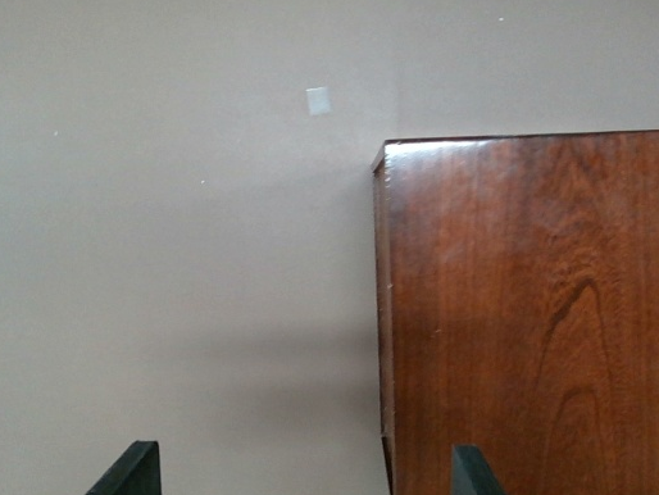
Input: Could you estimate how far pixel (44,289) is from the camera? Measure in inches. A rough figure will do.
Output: 24
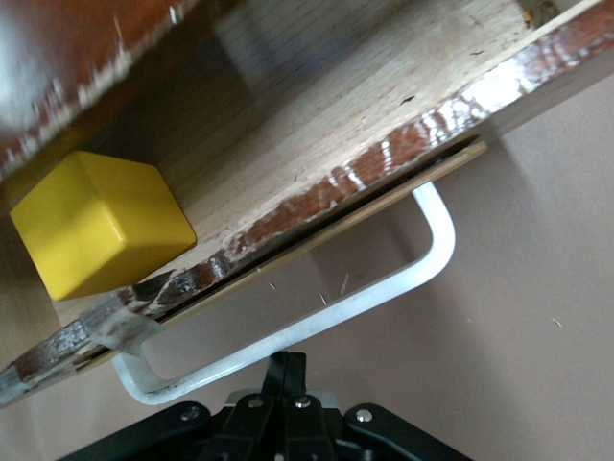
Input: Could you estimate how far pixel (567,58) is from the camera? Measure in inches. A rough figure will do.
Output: 3
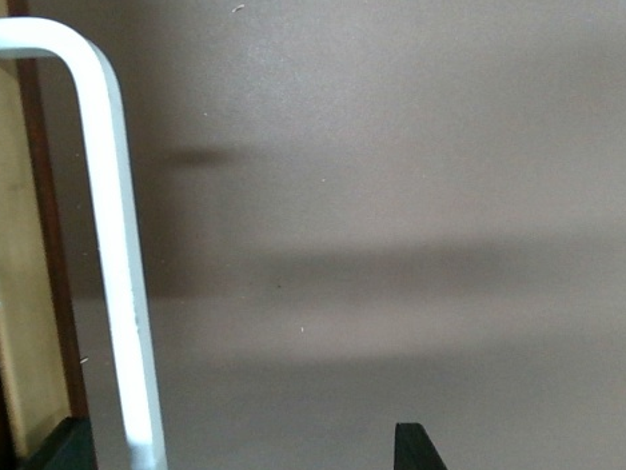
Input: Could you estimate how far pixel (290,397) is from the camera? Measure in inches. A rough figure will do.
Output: 12
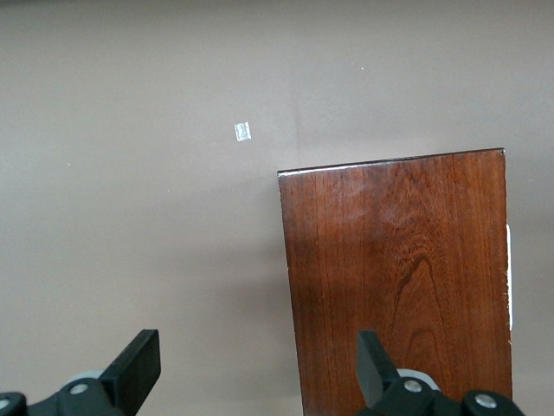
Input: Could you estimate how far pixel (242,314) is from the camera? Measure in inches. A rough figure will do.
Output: 24
